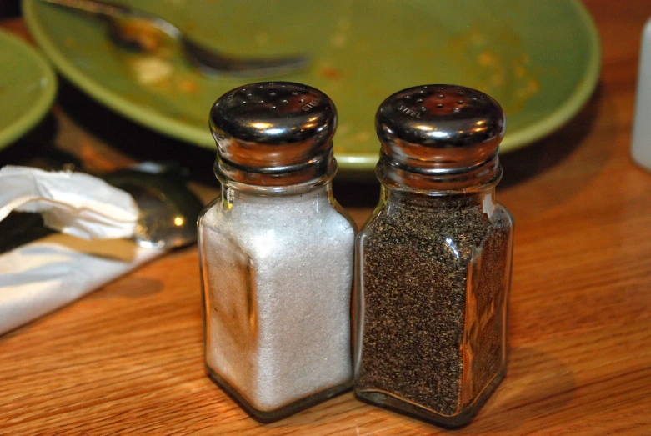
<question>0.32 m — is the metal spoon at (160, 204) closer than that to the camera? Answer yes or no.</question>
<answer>No</answer>
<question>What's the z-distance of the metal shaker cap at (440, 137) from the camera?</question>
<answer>About 0.320 m.</answer>
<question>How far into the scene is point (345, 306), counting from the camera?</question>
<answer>It's roughly 0.364 m from the lens.</answer>
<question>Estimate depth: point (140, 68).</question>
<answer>0.569 m or so.</answer>
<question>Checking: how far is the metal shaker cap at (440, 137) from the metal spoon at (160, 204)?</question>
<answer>It's about 0.162 m.</answer>
